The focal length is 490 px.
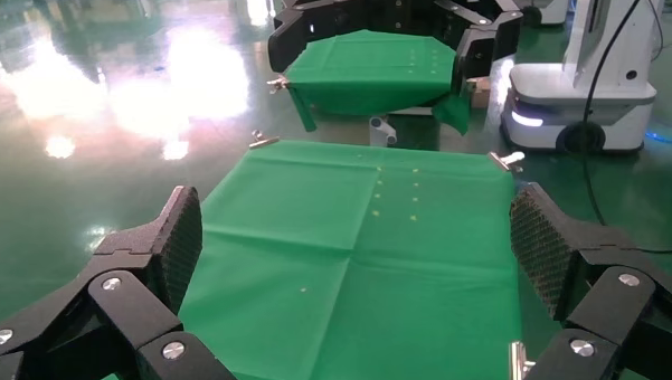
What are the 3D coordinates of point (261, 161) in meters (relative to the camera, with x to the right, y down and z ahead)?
(-0.165, -0.063, 1.065)

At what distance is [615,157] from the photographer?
91.42 inches

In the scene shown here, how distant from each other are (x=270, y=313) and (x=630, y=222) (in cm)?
174.7

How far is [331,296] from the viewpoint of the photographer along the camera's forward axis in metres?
0.744

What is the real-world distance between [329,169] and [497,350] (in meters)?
0.506

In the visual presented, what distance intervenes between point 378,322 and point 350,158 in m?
0.451

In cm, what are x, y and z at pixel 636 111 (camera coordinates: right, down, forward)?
(134.0, -35.2, 217.7)

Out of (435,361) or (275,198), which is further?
(275,198)

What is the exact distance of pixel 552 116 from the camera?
88.46 inches

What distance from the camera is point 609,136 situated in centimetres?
226.9

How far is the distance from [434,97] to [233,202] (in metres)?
0.902

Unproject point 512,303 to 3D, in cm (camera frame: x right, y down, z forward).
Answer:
(26.6, 17.1, 74.4)

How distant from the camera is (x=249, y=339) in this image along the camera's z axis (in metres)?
0.677

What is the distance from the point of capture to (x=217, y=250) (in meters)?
0.827

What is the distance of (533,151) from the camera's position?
2393mm

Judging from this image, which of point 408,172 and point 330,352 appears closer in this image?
point 330,352

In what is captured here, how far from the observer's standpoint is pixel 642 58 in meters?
2.015

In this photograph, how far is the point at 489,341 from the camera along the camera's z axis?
685 mm

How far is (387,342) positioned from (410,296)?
0.309ft

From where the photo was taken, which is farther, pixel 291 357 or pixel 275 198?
pixel 275 198

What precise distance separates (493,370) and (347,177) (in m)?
0.483
